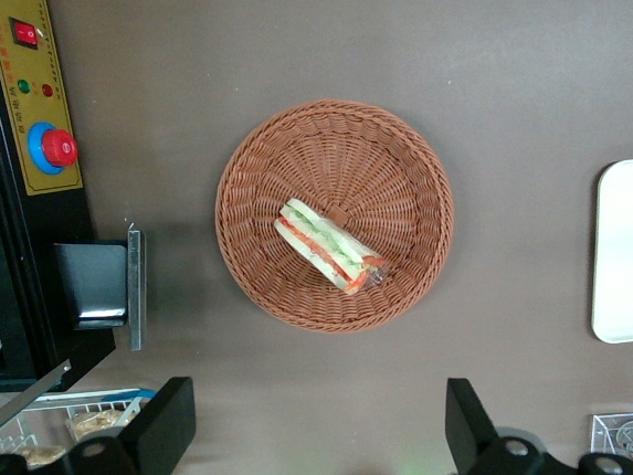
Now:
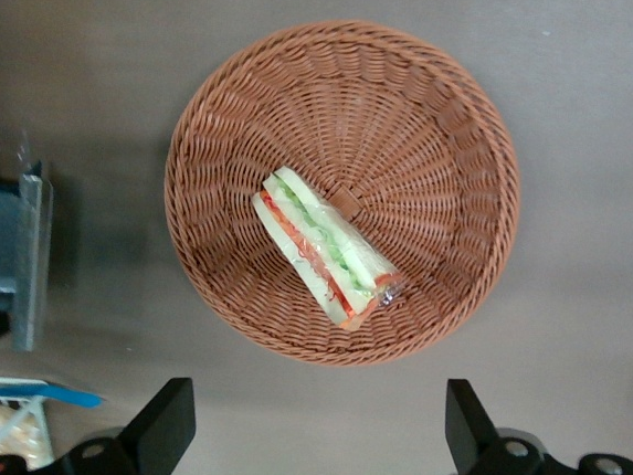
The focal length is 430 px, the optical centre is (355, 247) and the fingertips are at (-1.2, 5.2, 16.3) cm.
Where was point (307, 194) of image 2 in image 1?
[310, 213]
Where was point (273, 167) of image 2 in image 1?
[284, 200]
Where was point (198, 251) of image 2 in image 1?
[242, 265]
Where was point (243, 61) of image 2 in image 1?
[257, 135]
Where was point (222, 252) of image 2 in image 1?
[258, 264]
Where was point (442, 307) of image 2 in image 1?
[416, 277]
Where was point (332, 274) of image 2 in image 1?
[334, 259]
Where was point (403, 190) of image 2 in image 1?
[375, 200]
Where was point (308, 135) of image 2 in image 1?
[305, 174]
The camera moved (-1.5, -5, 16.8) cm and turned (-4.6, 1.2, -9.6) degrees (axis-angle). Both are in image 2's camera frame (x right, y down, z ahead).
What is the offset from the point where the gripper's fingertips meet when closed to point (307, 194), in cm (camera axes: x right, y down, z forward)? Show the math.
In image 1: (310, 213)
Lens distortion: small
Corrected for the turn = (310, 213) rotated by (4.6, -1.2, 9.6) degrees = (310, 170)
Disparity in y = 170 - 194 = -24 px
Pixels from centre = 170 - 247 = -77 px
Depth = (focal length × move down - pixels from centre × move ahead) / disparity = (430 × (-5) - (-77) × 16.8) / (-24) = (-2150 - (-1293.6)) / (-24) = -856.4 / (-24) = 35.7 cm
Right of the camera = (x - centre x) × depth / focal length = (307 - 355) × 35.7 / 430 = -4.0 cm
Down from the camera = (y - centre y) × depth / focal length = (194 - 247) × 35.7 / 430 = -4.4 cm
From the fingertips = (right, down, depth) - fingertips = (-4.0, -4.4, 35.7) - (-1.2, 5.2, 16.3) = (-2.8, -9.6, 19.4) cm
Between the fingers? no
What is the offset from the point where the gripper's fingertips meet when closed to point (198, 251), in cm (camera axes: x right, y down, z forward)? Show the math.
In image 1: (242, 265)
Lens distortion: small
Corrected for the turn = (242, 265) rotated by (4.6, -1.2, 9.6) degrees = (234, 211)
Disparity in y = 211 - 251 = -40 px
Pixels from centre = 211 - 247 = -36 px
Depth = (focal length × move down - pixels from centre × move ahead) / disparity = (430 × (-5) - (-36) × 16.8) / (-40) = (-2150 - (-604.8)) / (-40) = -1545.2 / (-40) = 38.6 cm
Right of the camera = (x - centre x) × depth / focal length = (198 - 355) × 38.6 / 430 = -14.1 cm
Down from the camera = (y - centre y) × depth / focal length = (251 - 247) × 38.6 / 430 = 0.4 cm
From the fingertips = (right, down, depth) - fingertips = (-14.1, 0.4, 38.6) - (-1.2, 5.2, 16.3) = (-12.9, -4.8, 22.3) cm
Between the fingers? no
